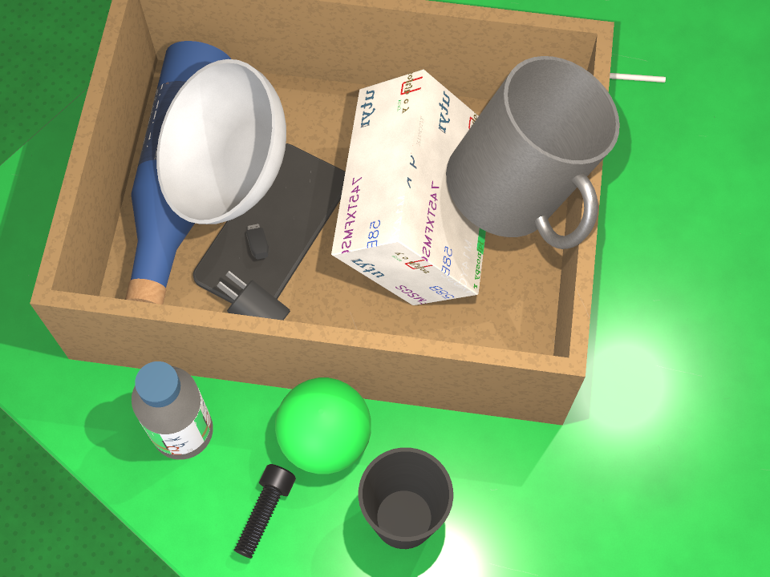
the cup at [405, 496] camera depth = 95.3 centimetres.
lens-to-bolt at [264, 507] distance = 93.4 centimetres.
the plug at [253, 300] depth from viewpoint = 97.5 centimetres.
range to the mug at [520, 171] = 87.9 centimetres.
real distance the mug at [520, 171] to pixel [637, 296] = 20.2 centimetres.
